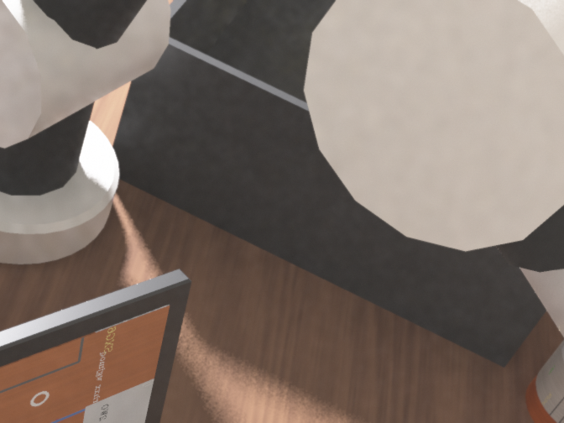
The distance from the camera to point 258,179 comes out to 71.9 cm.
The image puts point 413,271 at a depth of 72.3 cm.
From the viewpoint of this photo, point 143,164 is 74.3 cm away.
